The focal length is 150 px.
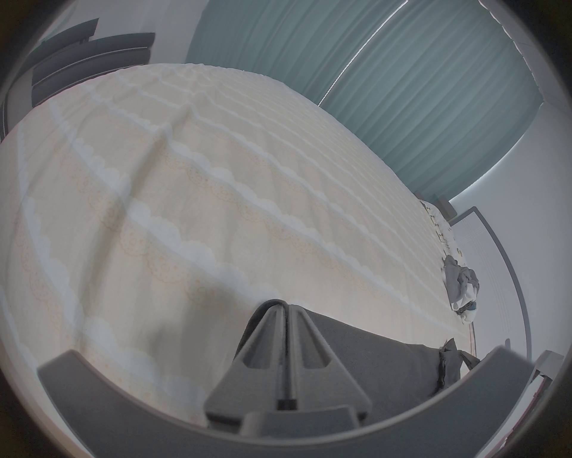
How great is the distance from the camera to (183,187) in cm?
11.1

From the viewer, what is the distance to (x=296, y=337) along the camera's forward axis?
0.062 m

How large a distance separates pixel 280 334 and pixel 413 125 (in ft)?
5.888

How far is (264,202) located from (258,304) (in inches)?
3.63

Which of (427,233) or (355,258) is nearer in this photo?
(355,258)

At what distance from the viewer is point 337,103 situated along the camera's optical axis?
1.100 meters

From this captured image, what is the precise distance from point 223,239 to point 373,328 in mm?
175

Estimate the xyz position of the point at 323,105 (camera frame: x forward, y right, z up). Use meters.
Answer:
(1.150, 0.346, 1.125)

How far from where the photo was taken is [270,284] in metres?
0.111

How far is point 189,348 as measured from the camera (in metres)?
0.065

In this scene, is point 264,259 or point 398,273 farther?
point 398,273

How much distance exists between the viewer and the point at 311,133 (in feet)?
1.152

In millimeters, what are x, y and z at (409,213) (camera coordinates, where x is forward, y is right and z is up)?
(518, 495, 64)

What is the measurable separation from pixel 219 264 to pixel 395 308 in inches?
9.09

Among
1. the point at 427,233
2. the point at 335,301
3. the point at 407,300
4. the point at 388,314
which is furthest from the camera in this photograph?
the point at 427,233

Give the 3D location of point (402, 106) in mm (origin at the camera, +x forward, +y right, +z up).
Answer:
(915, 1022, 1078)

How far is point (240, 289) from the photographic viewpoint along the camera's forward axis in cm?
9.8

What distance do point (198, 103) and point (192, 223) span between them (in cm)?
22.2

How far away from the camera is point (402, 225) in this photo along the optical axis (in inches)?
14.72

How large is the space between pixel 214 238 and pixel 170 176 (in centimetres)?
7.0

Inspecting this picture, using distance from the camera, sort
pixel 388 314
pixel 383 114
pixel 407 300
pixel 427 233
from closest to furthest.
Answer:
pixel 388 314 → pixel 407 300 → pixel 427 233 → pixel 383 114

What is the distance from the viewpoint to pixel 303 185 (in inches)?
7.87

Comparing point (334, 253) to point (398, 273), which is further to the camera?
point (398, 273)
